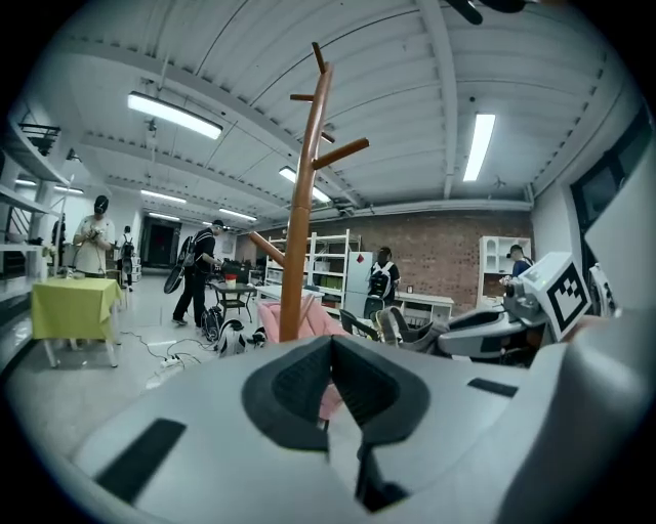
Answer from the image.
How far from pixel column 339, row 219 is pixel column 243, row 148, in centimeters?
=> ~264.2 centimeters
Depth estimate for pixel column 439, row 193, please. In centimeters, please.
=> Pixel column 439, row 193 sits about 257.0 centimeters away.
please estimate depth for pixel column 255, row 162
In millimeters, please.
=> 2187 millimeters.
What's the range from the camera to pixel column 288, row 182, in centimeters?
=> Around 287.1 centimeters.
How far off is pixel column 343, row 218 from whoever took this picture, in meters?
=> About 3.803 meters from the camera.
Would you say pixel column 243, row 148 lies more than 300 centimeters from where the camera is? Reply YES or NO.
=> NO
